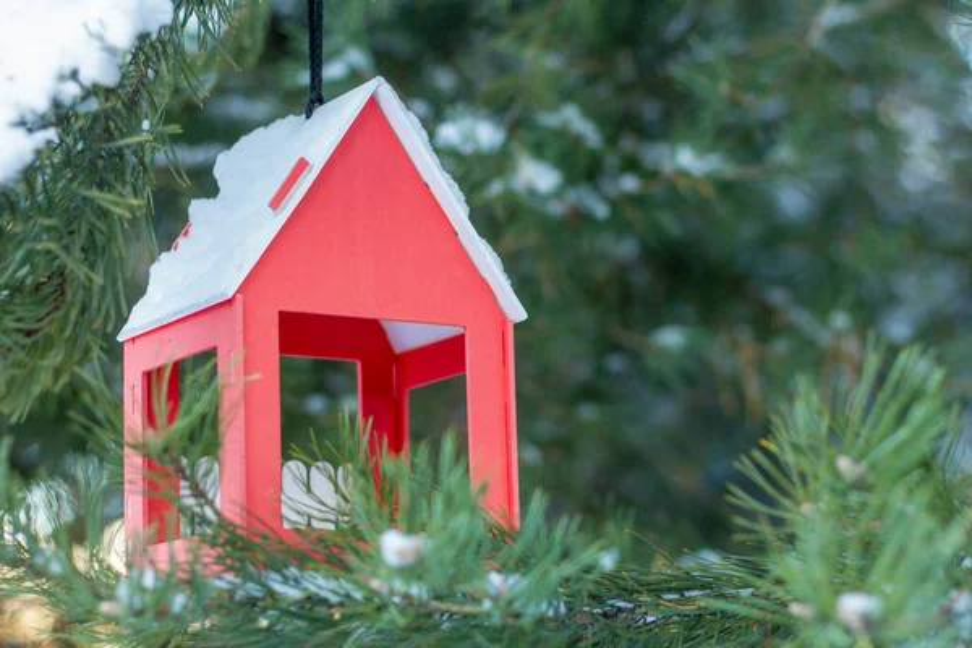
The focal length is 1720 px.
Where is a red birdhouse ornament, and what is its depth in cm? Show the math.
Position in the image: (323, 295)
Opposite edges: (125, 525), (446, 175)
Size in pixels = √((446 - 125)² + (525 - 175)²) = 475 px
True size ≈ 23.2 cm
Depth = focal length × true size / size in pixels = 1720 × 23.2 / 475 = 84.0 cm
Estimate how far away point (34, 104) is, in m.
0.74
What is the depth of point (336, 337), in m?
1.09
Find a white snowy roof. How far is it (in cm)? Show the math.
Position in the image: (258, 222)
Opposite edges: (151, 268), (449, 177)
Size in pixels = √((449 - 151)² + (268 - 177)²) = 312 px
True size ≈ 15.4 cm
Depth = focal length × true size / size in pixels = 1720 × 15.4 / 312 = 84.9 cm
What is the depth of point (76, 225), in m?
0.77
